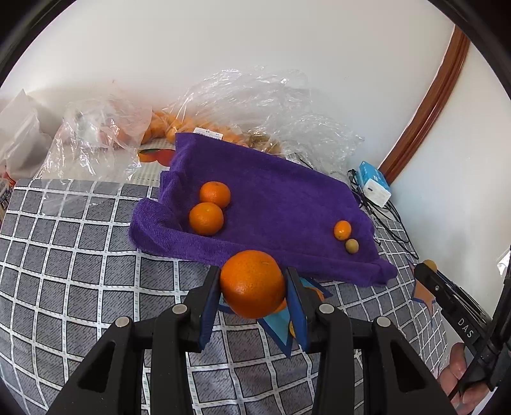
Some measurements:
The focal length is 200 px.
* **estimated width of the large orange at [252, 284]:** 36 mm
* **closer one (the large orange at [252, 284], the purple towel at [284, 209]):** the large orange
